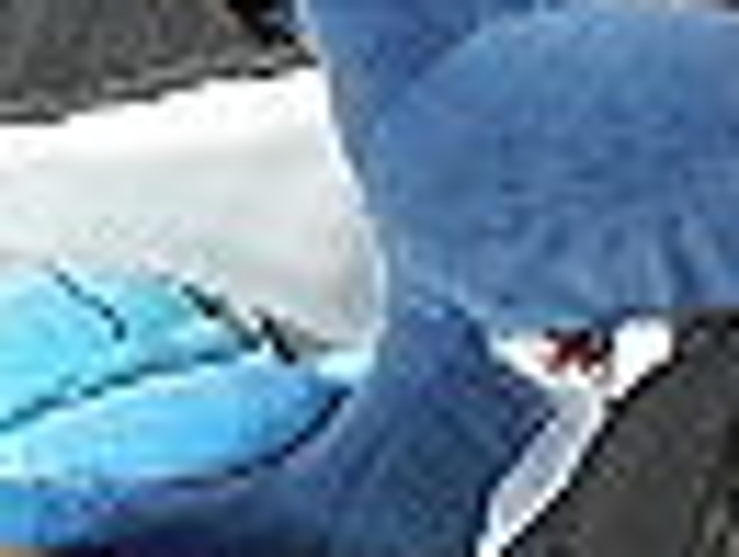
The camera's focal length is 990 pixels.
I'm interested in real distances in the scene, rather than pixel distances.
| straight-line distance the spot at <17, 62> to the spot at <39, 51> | 6 cm |
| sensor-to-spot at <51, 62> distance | 168 cm |
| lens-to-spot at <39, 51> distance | 171 cm |
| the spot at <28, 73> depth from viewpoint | 169 cm |
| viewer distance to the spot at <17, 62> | 173 cm |
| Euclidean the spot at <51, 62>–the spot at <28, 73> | 5 cm |
